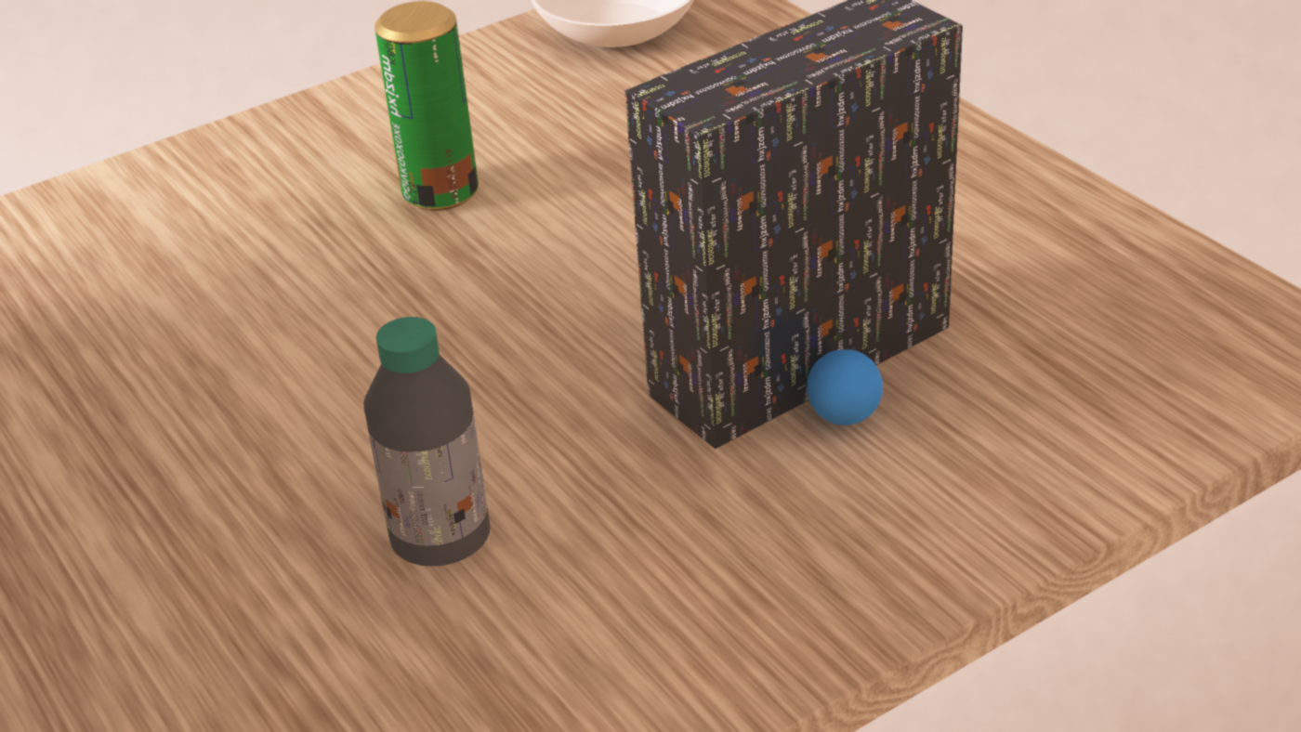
From where this photo was taken, how far away is pixel <1218, 571>?
A: 0.9 m
B: 2.0 m
C: 1.3 m
D: 0.6 m
Answer: B: 2.0 m
Determine whether the ball located at <845, 386> is positioned at a distance of less than 2 m from the camera.
A: Yes
B: No
Answer: A: Yes
What's the camera's distance to the can located at <427, 104>?
A: 1.9 m
B: 1.2 m
Answer: B: 1.2 m
Is the distance from the camera to the bottle located at <425, 448> smaller than the distance from the camera to pixel <441, 209>?
A: No
B: Yes
Answer: B: Yes
